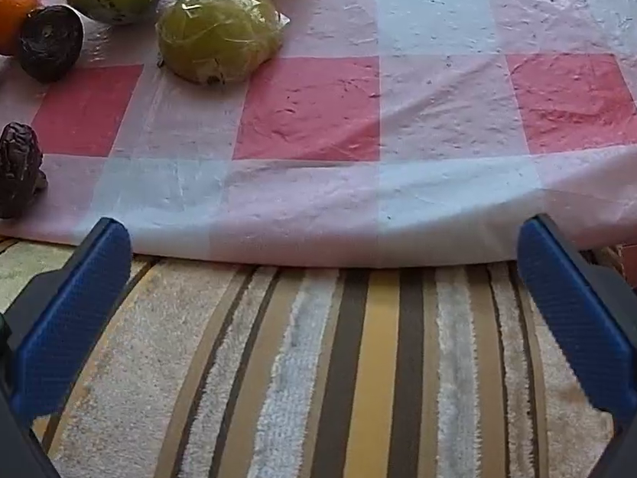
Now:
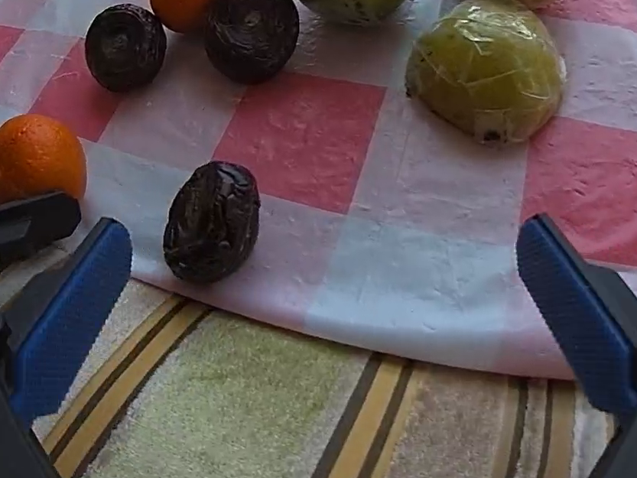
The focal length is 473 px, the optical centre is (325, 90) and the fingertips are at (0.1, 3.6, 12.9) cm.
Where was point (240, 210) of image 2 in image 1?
[19, 150]
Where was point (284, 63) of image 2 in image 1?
[74, 61]
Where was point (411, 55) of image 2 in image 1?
[158, 34]
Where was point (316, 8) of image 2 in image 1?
[94, 16]
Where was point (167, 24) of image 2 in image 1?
out of view
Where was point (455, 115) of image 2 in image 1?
[185, 70]
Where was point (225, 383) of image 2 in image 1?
[14, 279]
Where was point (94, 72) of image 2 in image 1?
out of view
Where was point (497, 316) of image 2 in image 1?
[211, 210]
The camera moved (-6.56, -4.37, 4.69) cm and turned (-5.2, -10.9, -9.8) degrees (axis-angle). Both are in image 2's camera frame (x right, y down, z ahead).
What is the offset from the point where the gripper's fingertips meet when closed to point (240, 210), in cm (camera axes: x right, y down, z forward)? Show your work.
In image 1: (19, 150)
Lens distortion: significant, but it mostly cancels in the depth
Corrected for the turn = (19, 150) rotated by (5.2, 10.9, 9.8) degrees = (133, 63)
Disparity in y = 63 - 210 = -147 px
Pixels from centre = 63 - 90 = -27 px
Depth = (focal length * move down - pixels from centre * move ahead) / disparity = (473 * (-4.37) - (-27) * 4.69) / (-147) = (-2067.01 - (-126.63)) / (-147) = -1940.38 / (-147) = 13.2 cm
Right of the camera: about -2.4 cm
Down from the camera: about 3.5 cm
From the fingertips = (right, down, depth) - fingertips = (-2.4, 3.5, 13.2) - (0.1, 3.6, 12.9) = (-2.5, -0.1, 0.3) cm
Between the fingers? maybe
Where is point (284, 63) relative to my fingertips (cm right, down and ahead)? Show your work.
In image 1: (74, 61)
Lens distortion: too large to triangulate
Depth by eye: about 19.1 cm
Right of the camera = (x - centre x) * depth / focal length = (284 - 325) * 19.1 / 473 = -1.7 cm
Down from the camera = (y - centre y) * depth / focal length = (63 - 90) * 19.1 / 473 = -1.1 cm
From the fingertips = (right, down, depth) - fingertips = (-1.7, -1.1, 19.1) - (0.1, 3.6, 12.9) = (-1.8, -4.7, 6.2) cm
Between the fingers? no
